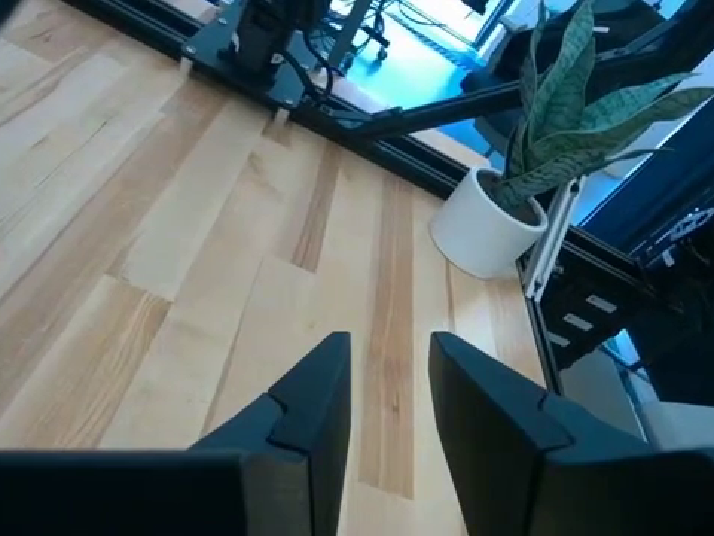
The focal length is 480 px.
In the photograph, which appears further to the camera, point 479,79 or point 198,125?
point 479,79

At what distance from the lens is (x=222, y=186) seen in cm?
39.7

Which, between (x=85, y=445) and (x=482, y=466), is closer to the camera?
(x=482, y=466)

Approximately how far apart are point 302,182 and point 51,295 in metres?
0.248

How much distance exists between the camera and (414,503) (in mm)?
288

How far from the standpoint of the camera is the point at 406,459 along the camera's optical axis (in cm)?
30.8

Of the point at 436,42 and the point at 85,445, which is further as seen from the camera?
the point at 436,42

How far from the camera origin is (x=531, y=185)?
449 mm

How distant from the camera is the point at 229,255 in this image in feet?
1.150

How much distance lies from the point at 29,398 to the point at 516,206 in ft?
1.390

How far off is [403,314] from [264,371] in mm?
143

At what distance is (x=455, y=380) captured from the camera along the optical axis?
0.087 meters

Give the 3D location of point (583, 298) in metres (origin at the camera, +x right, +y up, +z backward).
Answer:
(0.305, -0.041, -0.651)

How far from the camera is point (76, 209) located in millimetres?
312

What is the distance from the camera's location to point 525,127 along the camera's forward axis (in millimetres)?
437

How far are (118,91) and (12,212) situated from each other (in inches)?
6.88

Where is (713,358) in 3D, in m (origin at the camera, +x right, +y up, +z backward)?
(1.462, -0.370, -1.978)

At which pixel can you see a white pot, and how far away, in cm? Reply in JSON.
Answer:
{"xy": [488, 224], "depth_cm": 46.0}
